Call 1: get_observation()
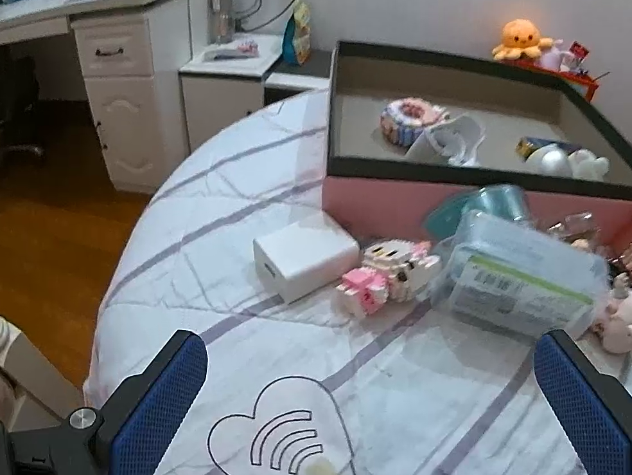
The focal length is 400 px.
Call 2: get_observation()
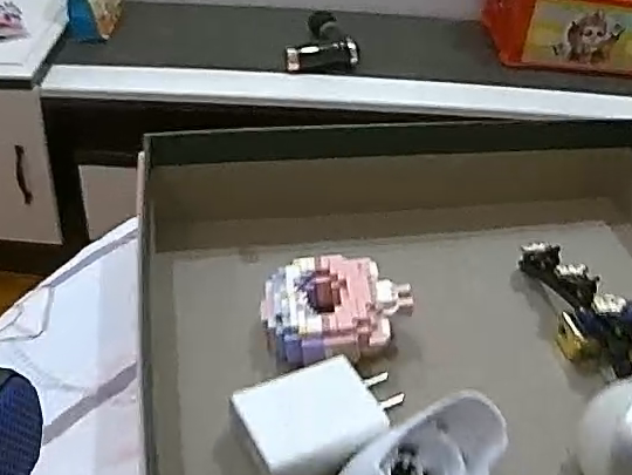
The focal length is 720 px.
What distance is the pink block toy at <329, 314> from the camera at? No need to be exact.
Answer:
12 inches
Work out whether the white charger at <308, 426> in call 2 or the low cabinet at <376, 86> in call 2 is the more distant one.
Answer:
the low cabinet
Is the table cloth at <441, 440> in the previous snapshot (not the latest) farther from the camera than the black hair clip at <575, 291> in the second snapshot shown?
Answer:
no
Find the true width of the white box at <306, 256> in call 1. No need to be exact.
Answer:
2 inches
